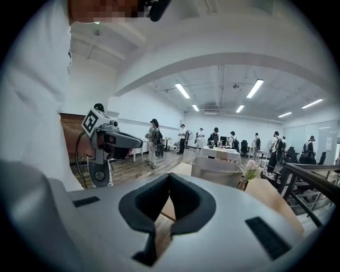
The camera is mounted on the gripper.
**ok so the spot at pixel (161,76) and the spot at pixel (132,142), which one is further away from the camera in this shot**
spot at pixel (161,76)

**ok so the spot at pixel (205,86) and the spot at pixel (155,140), which one is further away from the camera in this shot**
spot at pixel (205,86)

**ok so the spot at pixel (195,115) and the spot at pixel (112,102), which one is further away from the camera in this shot**
spot at pixel (195,115)

**how far apart the spot at pixel (155,140) and the spot at pixel (195,115)
Report lengths in metres.**
4.73

